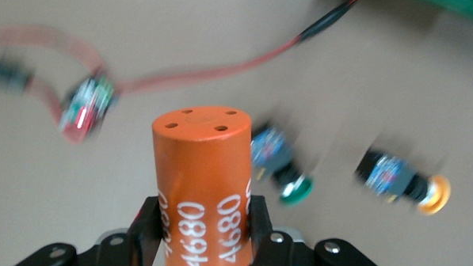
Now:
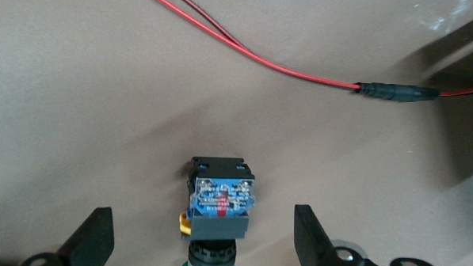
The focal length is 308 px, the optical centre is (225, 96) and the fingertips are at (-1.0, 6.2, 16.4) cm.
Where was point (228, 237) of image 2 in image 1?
[284, 162]
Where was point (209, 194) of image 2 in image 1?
[258, 147]
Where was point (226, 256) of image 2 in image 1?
[293, 172]
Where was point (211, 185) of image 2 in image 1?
[256, 143]
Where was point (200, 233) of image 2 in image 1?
[272, 169]
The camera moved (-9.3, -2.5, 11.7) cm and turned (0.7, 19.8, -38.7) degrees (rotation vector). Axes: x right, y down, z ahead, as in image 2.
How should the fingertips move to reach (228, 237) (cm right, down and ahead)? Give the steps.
Same point in image 1: (284, 162)
Lens distortion: small
With the camera's turn undone = (284, 162) rotated by (-0.7, -19.8, 38.7) degrees = (127, 154)
Shift in x = 127 - 228 = -101 px
Pixels from centre = 127 - 225 = -98 px
Depth = (focal length × move right - pixels from centre × move ahead) / shift = (308 × (-9.3) - (-98) × 11.7) / (-101) = (-2864.4 - (-1146.6)) / (-101) = -1717.8 / (-101) = 17.0 cm
Right of the camera = (x - centre x) × depth / focal length = (228 - 225) × 17.0 / 308 = 0.2 cm
Down from the camera = (y - centre y) × depth / focal length = (237 - 96) × 17.0 / 308 = 7.8 cm
From the fingertips = (right, down, depth) - fingertips = (0.2, 7.8, 17.0) - (-1.0, 6.2, 16.4) = (1.2, 1.6, 0.6) cm
Would closing now pinch that exact spot? maybe
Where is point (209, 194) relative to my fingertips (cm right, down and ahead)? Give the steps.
Same point in image 1: (258, 147)
Lens distortion: small
With the camera's turn undone = (258, 147) rotated by (-0.7, -19.8, 38.7) degrees = (115, 127)
Shift in x = 115 - 209 = -94 px
Pixels from centre = 115 - 225 = -110 px
Depth = (focal length × move right - pixels from centre × move ahead) / shift = (308 × (-9.3) - (-110) × 11.7) / (-94) = (-2864.4 - (-1287)) / (-94) = -1577.4 / (-94) = 16.8 cm
Right of the camera = (x - centre x) × depth / focal length = (209 - 225) × 16.8 / 308 = -0.9 cm
Down from the camera = (y - centre y) × depth / focal length = (194 - 96) × 16.8 / 308 = 5.3 cm
From the fingertips = (right, down, depth) - fingertips = (-0.9, 5.3, 16.8) - (-1.0, 6.2, 16.4) = (0.1, -0.9, 0.4) cm
Would closing now pinch that exact spot? yes
